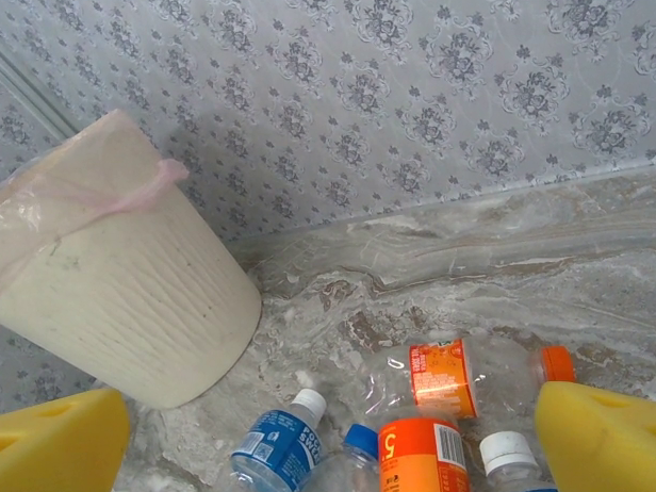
### Estimate the distance from the camera to the point at 111,130. Round it.
41 centimetres

### How far off is the orange-labelled bottle at 422,461 from whoever took this picture? Round it.
26 centimetres

### I'd like the distance from the camera to the bin at 125,292. Round it.
41 centimetres

### With the point at 224,18 as zero, what's the depth of the point at 109,78? Round it.
14 centimetres

